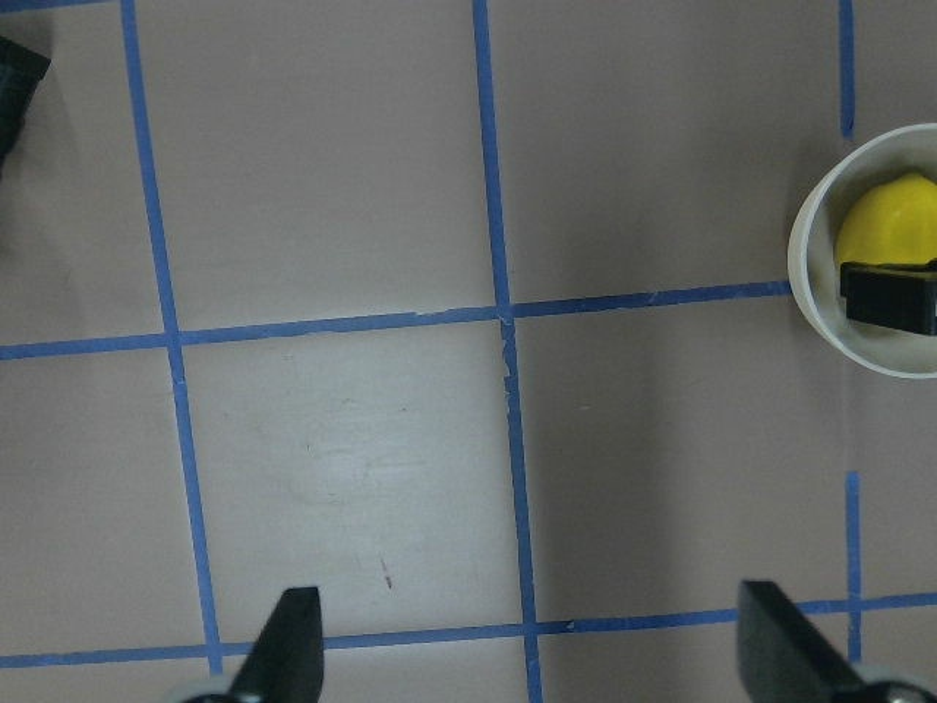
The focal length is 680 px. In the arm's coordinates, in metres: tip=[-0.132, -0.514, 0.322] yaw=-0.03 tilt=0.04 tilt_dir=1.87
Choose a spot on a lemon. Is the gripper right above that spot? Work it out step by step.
Lemon: at (889, 227)
Spot straight below the gripper: (499, 399)
Error right in the image ~ 0.240 m
Error up in the image ~ 0.111 m
Image right, in the arm's axes = (cos(yaw), sin(yaw)) = (cos(-0.03), sin(-0.03)) = (1.000, -0.030)
Image up, in the arm's axes = (-sin(yaw), cos(yaw)) = (0.030, 1.000)
Move = error right * image right + error up * image up = 0.240 * (1.000, -0.030) + 0.111 * (0.030, 1.000) = (0.243, 0.104) m
New position = tip + move = (-0.132, -0.514) + (0.243, 0.104) = (0.111, -0.410) m
Distance to move = sqrt(0.243**2 + 0.104**2) = 0.264 m
Lined up (within 0.02 m)? 0.264 >= 0.02, so no
